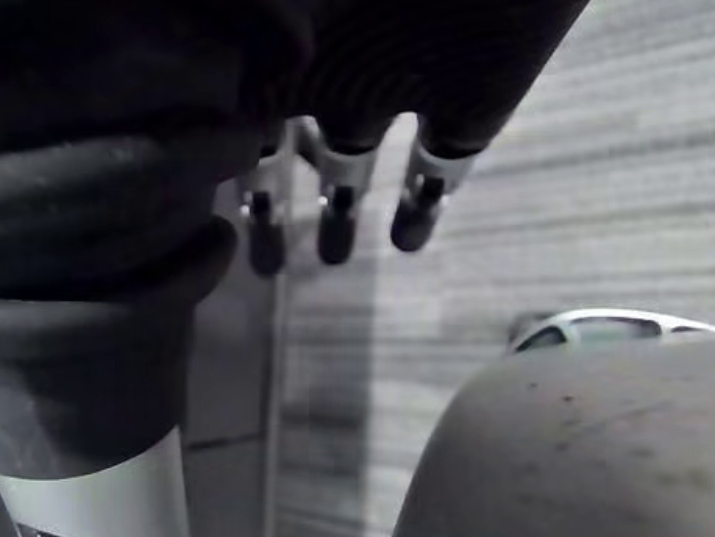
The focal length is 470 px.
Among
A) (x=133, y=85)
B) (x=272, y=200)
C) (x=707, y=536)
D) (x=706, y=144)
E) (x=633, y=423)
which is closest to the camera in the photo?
(x=133, y=85)

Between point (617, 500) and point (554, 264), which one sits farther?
point (554, 264)

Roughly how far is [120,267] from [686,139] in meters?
0.615

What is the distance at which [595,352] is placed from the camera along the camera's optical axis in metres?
0.132

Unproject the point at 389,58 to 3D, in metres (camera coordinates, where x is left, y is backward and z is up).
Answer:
(-0.005, -0.085, 0.035)

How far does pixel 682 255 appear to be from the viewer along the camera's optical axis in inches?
20.67

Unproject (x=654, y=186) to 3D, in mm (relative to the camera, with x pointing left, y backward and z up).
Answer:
(-304, -542, 82)

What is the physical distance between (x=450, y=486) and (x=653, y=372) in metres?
0.059

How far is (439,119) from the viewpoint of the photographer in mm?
113

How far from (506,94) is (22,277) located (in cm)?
9.5

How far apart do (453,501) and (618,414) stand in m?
0.037

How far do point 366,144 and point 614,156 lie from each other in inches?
20.18

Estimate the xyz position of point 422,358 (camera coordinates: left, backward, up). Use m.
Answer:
(-0.082, -0.609, -0.116)

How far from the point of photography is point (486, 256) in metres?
0.595

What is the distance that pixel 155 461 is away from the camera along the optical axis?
0.219ft

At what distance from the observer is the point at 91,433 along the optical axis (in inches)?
2.29

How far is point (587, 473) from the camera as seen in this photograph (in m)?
0.081

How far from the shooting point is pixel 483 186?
607 millimetres

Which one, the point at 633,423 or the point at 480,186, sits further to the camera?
the point at 480,186

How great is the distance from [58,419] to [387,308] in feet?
1.923

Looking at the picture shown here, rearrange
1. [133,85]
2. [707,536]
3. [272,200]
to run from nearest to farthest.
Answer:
[133,85]
[707,536]
[272,200]

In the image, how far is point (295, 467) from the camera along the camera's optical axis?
0.655 metres
